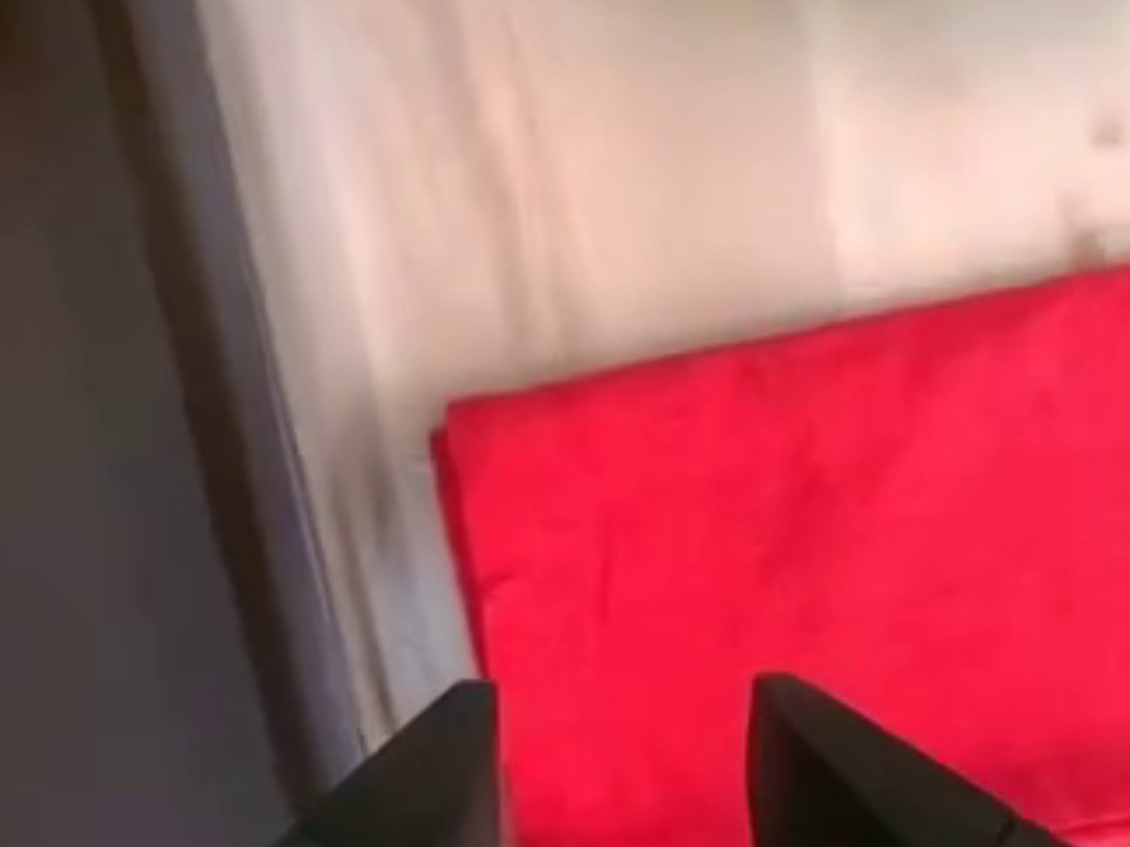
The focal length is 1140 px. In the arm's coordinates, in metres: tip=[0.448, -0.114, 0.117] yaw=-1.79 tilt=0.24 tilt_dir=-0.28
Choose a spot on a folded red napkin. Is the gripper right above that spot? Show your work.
Folded red napkin: at (1051, 526)
Spot straight below the gripper: (563, 566)
Error right in the image ≈ 0.093 m
Error up in the image ≈ 0.006 m
Image right, in the arm's axes = (cos(yaw), sin(yaw)) = (cos(-1.79), sin(-1.79)) = (-0.217, -0.976)
Image up, in the arm's axes = (-sin(yaw), cos(yaw)) = (0.976, -0.217)
Move = error right * image right + error up * image up = 0.093 * (-0.217, -0.976) + 0.006 * (0.976, -0.217) = (-0.014, -0.092) m
Goal = tip + move = (0.448, -0.114) + (-0.014, -0.092) = (0.434, -0.206) m
Distance to move = sqrt((-0.014)^2 + (-0.092)^2) = 0.093 m
Lined up (within 0.02 m)? 0.093 >= 0.02, so no
